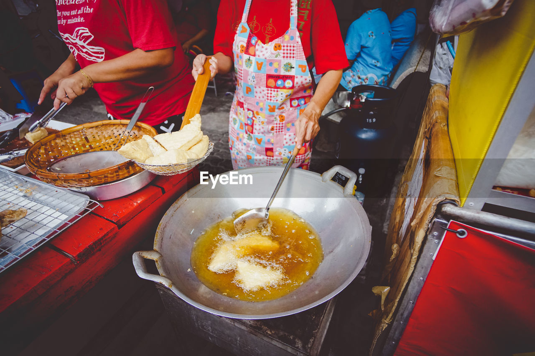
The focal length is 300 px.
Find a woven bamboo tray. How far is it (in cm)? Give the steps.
Position in the image: (84, 144)
Edge pixels: (26, 165), (156, 133)
Apparent span = √((156 − 26)² + (165 − 133)²) = 134 px
Real span ≈ 40.7 cm
Depth = focal length × real span / apparent span = 300 × 40.7 / 134 = 91.1 cm
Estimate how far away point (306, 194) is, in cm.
95.7
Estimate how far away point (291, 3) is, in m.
0.980
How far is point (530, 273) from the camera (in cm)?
57.3
